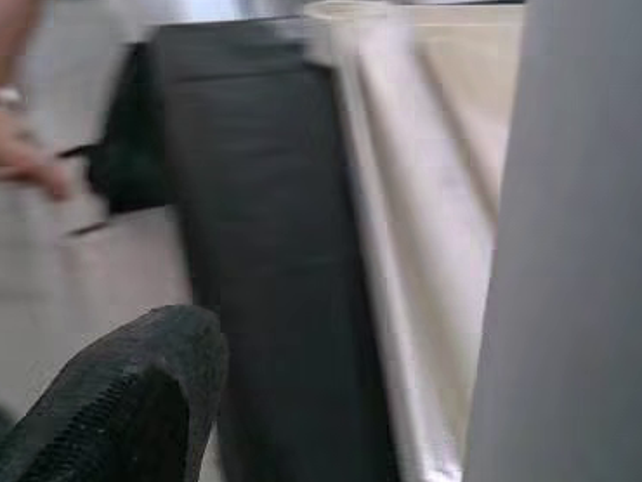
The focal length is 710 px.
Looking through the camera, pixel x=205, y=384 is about 9.0 centimetres away.
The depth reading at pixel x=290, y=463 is 21.4 centimetres.
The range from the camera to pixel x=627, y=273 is 7.0 centimetres.
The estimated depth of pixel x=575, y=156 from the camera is 7.4 centimetres.
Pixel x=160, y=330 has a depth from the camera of 9.0 centimetres.
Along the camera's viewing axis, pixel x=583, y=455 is 7.7 centimetres out.
